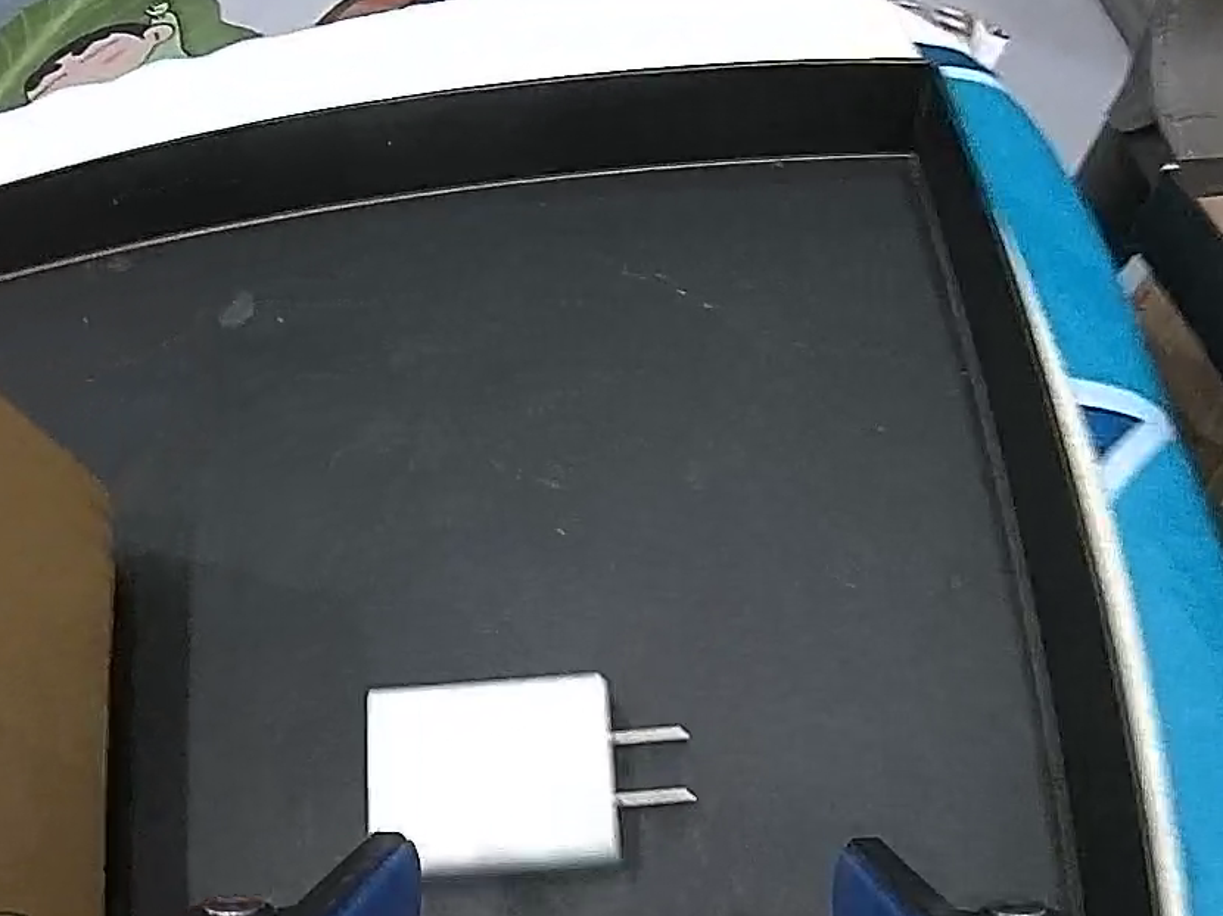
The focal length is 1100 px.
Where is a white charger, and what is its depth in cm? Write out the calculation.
Position in the image: (498, 775)
Edges: (523, 679), (536, 870)
Apparent size = sqrt((536 - 523)^2 + (870 - 679)^2) = 191 px
True size: about 3.7 cm
Depth = focal length * true size / apparent size = 1100 * 3.7 / 191 = 21.3 cm
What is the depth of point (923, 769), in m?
0.223
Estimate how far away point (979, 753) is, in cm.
22.3
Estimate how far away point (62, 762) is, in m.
0.192
